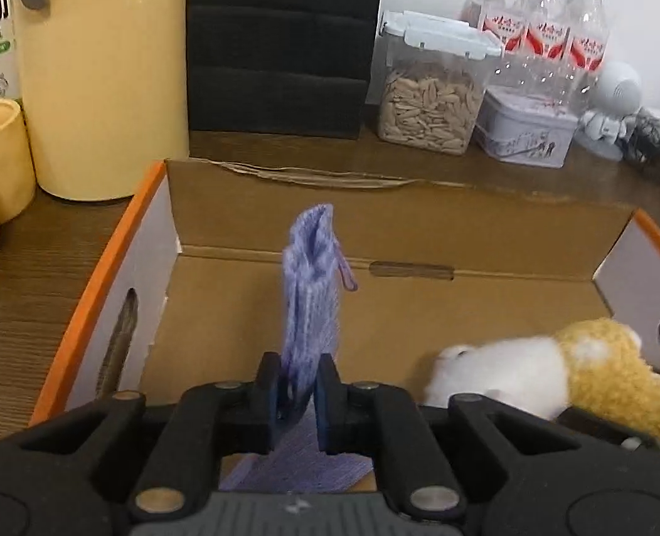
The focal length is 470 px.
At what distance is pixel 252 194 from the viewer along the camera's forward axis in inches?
10.55

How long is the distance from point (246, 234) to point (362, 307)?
0.08 metres

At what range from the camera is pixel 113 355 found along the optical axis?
182 mm

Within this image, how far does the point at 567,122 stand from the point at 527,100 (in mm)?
52

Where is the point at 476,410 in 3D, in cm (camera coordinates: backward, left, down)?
(-9.1, -3.0, 3.0)

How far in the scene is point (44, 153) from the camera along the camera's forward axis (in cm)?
30.1

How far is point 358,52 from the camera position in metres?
0.41

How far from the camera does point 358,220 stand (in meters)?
0.28

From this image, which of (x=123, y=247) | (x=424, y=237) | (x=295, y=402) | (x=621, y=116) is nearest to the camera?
(x=295, y=402)

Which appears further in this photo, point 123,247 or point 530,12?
point 530,12

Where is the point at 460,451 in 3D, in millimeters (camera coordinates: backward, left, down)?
(-87, -26, 37)

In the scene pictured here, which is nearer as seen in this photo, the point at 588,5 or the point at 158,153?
the point at 158,153

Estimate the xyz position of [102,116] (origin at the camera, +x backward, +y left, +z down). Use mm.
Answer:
(-290, 159, -106)

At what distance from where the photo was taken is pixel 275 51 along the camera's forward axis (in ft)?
1.33

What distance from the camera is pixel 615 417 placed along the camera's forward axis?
174 mm

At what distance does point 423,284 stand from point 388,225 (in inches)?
1.83

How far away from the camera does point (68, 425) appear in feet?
0.26

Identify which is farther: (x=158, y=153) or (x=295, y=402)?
(x=158, y=153)

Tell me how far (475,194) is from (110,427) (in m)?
0.25

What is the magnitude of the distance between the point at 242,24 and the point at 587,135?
0.48 metres

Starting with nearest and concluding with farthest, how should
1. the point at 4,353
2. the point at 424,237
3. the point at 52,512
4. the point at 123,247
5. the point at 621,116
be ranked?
the point at 52,512
the point at 123,247
the point at 4,353
the point at 424,237
the point at 621,116

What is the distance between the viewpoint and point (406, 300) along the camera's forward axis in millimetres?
290

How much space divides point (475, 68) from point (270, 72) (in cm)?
19.6
